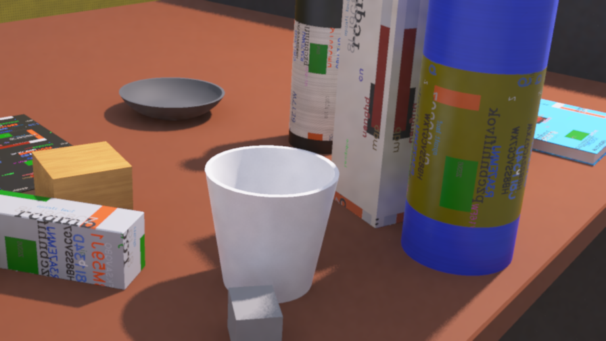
### Is the bowl located at (172, 97) more distant from the camera than 2000 mm? (Y/N)
N

### Is the cup located at (270, 222) more distant from the camera than 1000 mm? (Y/N)
N

### Is the block located at (254, 314) more distant from the camera than 300 mm? (Y/N)
Y

